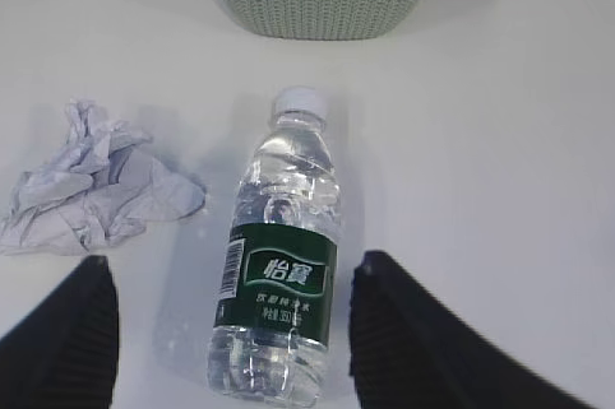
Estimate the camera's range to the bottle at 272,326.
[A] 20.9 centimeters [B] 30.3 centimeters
B
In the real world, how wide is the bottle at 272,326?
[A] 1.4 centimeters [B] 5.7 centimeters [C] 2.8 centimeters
B
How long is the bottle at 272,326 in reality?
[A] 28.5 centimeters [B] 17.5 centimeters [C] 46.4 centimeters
B
